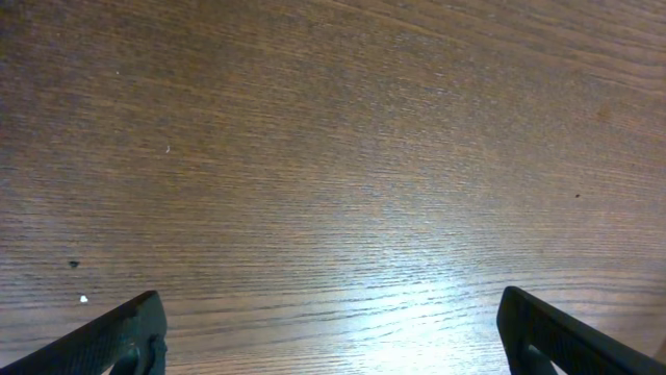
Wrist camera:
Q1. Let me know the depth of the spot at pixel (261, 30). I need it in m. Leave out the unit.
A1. 0.142

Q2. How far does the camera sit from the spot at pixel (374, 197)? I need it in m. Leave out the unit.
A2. 0.176

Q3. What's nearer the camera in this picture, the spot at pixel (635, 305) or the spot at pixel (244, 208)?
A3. spot at pixel (244, 208)

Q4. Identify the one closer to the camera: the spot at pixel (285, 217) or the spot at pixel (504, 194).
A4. spot at pixel (285, 217)

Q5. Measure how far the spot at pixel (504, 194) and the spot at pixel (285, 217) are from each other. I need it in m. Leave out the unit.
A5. 0.131

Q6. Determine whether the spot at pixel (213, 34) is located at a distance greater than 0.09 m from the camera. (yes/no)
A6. Yes

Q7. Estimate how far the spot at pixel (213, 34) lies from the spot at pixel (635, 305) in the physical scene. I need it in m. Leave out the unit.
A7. 0.355

